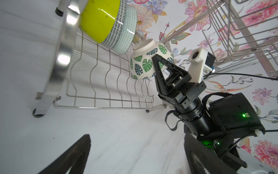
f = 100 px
the pale green bowl at pixel (126, 30) along-axis distance ahead of gripper (inches) ... 6.9
the dish rack at pixel (63, 50) along-axis distance ahead of gripper (inches) ... 1.1
the leaf-print bowl at pixel (143, 64) along-axis distance ahead of gripper (inches) ... 6.0
lateral correction for the leaf-print bowl at pixel (143, 64) (inches; positive means right) ... 0.6
the dish rack at pixel (63, 50) offset from gripper (L/R) (inches; positive means right) ... -2.5
jaw alignment to the pale green bowl at pixel (126, 30) (inches; positive means right and down) ... [-0.8, -3.6]
